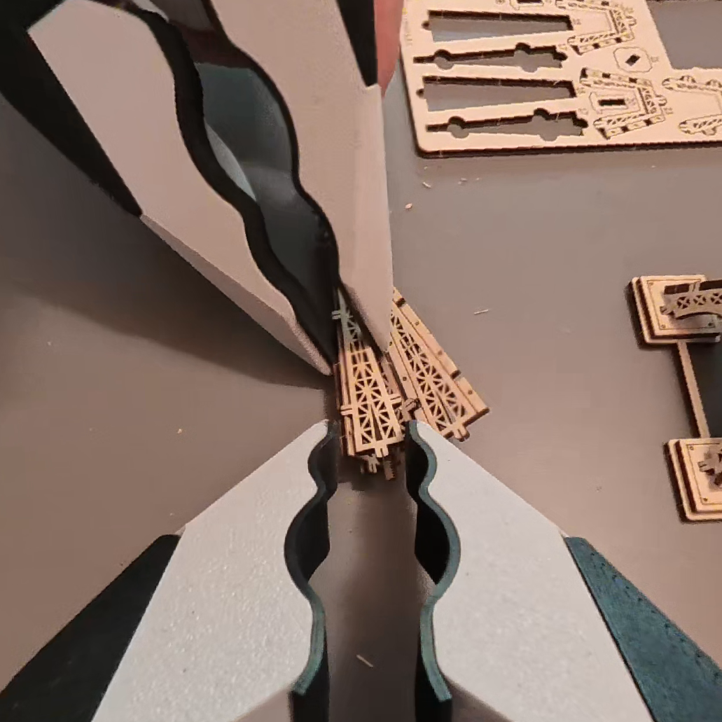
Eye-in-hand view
Is it the case that point x=472, y=475 is closer to the camera than point x=92, y=536? Reply YES or NO.
YES

In this image, is point x=59, y=145 over 0.08 m away from the camera? Reply YES or NO.
YES

From the camera, how far is point x=33, y=17? Use metres.
0.142 m

